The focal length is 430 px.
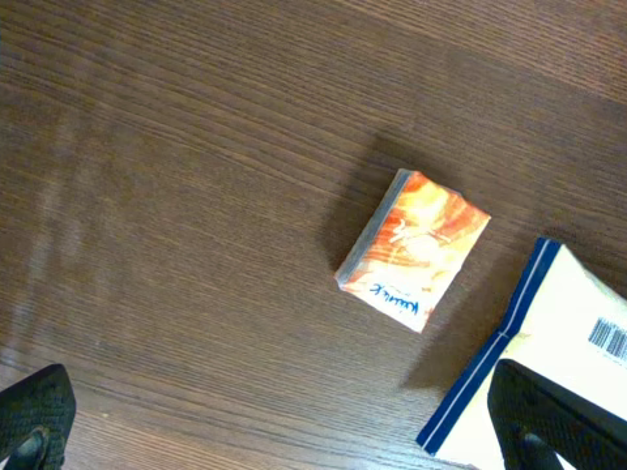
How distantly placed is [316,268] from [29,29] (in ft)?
0.711

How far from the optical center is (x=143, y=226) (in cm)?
24.6

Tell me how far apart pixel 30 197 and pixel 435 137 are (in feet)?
0.794

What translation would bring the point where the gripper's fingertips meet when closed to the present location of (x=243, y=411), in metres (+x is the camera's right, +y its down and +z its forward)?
(-0.036, 0.077, 0.167)

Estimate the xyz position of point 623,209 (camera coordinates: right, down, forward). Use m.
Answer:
(0.184, -0.015, 0.263)

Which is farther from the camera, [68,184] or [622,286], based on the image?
[622,286]

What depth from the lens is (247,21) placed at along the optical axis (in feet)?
0.783

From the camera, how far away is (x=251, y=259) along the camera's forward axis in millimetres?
252

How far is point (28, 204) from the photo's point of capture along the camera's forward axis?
0.790 feet

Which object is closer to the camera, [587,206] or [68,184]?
[68,184]

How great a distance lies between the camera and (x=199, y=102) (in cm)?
24.1

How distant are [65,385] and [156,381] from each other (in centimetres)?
18.3

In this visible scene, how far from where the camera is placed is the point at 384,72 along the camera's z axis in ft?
0.808

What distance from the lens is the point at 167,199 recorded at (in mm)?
246

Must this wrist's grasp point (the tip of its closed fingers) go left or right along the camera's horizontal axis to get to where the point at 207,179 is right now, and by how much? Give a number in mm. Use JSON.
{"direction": "left", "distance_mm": 55}

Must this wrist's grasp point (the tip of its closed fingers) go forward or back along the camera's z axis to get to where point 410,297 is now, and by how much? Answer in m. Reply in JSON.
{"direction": "forward", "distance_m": 0.134}

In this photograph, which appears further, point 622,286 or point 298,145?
point 622,286

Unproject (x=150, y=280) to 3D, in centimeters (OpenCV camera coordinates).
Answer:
(-9.9, 2.7, 25.0)

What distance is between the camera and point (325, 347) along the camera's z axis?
0.261 metres

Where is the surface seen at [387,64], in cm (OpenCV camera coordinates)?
(4.2, -9.8, 24.6)

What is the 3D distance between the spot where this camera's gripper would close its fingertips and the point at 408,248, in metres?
0.144

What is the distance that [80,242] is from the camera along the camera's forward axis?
245 mm

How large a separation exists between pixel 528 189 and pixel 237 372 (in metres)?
0.206

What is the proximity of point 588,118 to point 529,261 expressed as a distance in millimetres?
90

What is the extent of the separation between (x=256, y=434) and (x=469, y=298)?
15.6 cm
